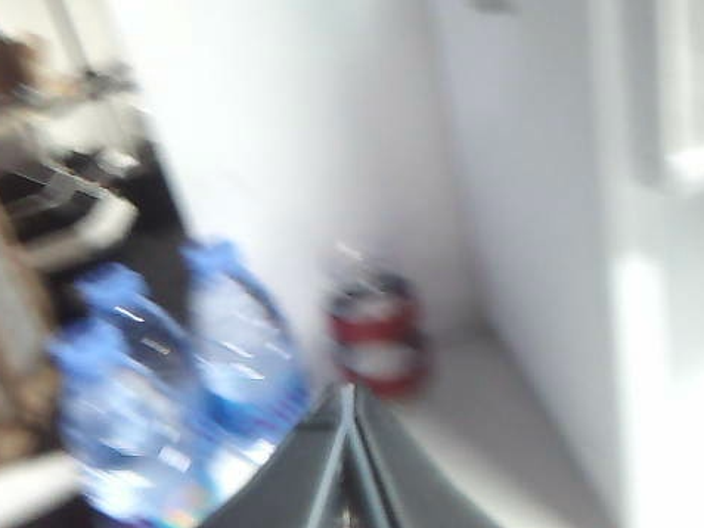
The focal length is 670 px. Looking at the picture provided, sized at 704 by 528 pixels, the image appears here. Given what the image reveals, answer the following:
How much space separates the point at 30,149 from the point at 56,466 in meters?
2.962

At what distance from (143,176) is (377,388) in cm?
297.5

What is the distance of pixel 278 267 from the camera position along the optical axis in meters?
0.526

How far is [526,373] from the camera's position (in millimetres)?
476

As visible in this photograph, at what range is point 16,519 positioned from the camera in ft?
1.636

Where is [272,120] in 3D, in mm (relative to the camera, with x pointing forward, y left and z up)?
(477, 57, 104)

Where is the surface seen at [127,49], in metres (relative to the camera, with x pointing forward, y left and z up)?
(0.446, 0.151, 0.145)

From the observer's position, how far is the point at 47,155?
3251mm

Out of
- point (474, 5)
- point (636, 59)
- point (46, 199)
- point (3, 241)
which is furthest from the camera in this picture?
point (46, 199)

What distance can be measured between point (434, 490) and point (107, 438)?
1.182 feet

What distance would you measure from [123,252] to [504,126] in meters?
2.817

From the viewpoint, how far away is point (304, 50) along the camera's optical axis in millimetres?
457

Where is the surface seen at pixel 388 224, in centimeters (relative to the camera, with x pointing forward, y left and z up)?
(52.4, -2.9, 3.1)

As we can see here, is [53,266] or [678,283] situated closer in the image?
[678,283]

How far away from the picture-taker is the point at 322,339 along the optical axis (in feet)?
1.841

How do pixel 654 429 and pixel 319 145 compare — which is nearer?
pixel 654 429

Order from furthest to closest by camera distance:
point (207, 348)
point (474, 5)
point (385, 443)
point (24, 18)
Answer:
point (24, 18) → point (207, 348) → point (474, 5) → point (385, 443)

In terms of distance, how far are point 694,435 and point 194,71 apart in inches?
14.64

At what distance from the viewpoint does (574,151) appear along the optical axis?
0.910 ft

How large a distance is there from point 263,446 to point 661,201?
334mm

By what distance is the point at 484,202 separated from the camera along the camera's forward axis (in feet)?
1.478

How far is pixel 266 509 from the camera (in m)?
0.071

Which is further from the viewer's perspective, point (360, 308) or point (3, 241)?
point (3, 241)
